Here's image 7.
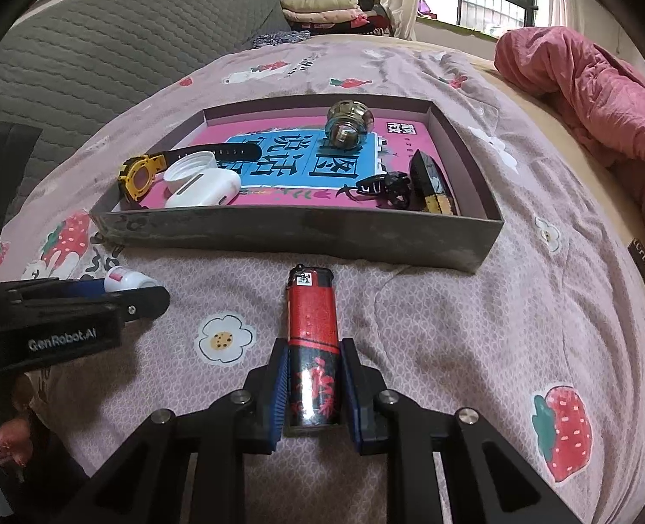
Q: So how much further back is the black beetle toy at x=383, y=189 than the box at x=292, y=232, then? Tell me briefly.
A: About 3.1 cm further away.
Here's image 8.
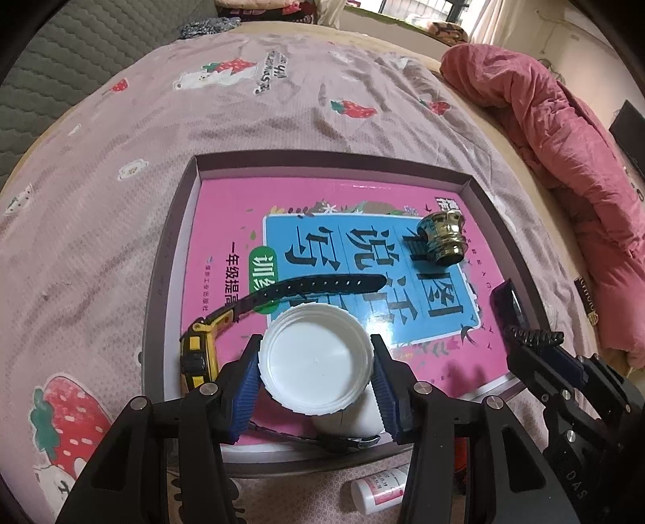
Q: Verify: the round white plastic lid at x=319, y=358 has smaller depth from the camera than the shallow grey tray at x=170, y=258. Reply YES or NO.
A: YES.
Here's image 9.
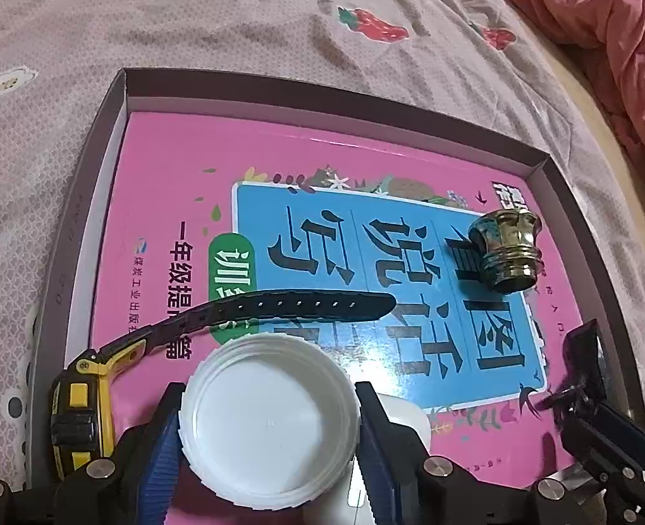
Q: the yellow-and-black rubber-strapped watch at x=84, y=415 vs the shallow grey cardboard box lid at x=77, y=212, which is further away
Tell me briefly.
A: Looks like the shallow grey cardboard box lid.
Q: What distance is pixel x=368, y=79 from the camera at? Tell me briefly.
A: About 26.7 cm from the camera.
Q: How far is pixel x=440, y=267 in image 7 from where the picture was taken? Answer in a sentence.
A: It's about 14.1 cm away.
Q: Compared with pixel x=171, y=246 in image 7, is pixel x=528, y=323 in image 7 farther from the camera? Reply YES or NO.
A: NO.
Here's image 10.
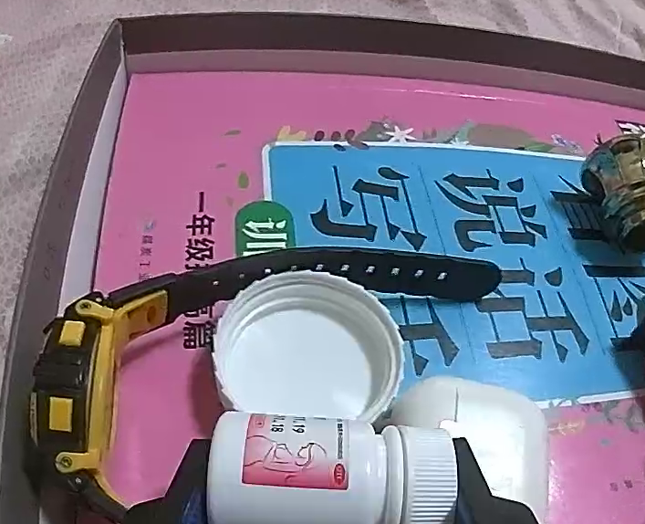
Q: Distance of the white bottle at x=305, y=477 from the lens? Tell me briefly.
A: Maybe 9.4 cm.
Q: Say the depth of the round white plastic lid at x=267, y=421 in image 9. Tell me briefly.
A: Around 10.2 cm.
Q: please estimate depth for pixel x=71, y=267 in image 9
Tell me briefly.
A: Estimated at 11.9 cm.
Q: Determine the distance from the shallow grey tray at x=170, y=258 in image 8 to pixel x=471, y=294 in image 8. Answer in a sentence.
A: That's roughly 23.7 cm.
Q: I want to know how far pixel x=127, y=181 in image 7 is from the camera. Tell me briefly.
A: Maybe 18.0 cm.
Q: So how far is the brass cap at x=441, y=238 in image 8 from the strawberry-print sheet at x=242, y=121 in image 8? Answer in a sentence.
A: It's about 25.6 cm.
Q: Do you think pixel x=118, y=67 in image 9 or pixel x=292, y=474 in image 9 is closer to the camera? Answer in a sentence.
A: Pixel x=292, y=474 in image 9 sits closer.
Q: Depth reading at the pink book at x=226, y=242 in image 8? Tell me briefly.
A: Roughly 17.3 cm.
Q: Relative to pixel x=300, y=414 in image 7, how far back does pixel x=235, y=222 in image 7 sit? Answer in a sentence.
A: It's 4.9 cm farther away.
